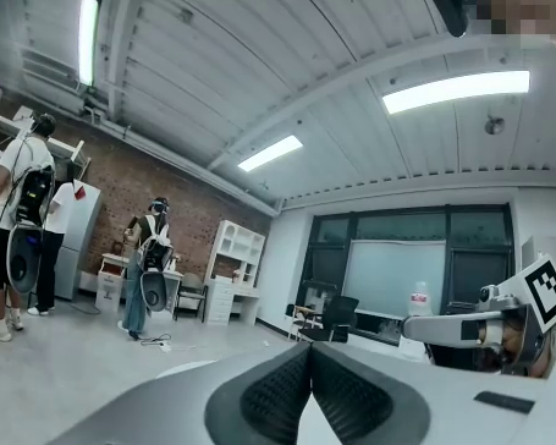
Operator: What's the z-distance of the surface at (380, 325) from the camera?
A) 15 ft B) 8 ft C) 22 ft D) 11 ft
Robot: B) 8 ft
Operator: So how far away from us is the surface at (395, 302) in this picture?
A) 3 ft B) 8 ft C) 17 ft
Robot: B) 8 ft
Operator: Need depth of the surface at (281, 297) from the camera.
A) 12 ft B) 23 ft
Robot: A) 12 ft
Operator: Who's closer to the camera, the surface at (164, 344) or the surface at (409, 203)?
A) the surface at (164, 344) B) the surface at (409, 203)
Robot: A) the surface at (164, 344)
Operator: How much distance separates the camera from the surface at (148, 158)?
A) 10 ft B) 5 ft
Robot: A) 10 ft
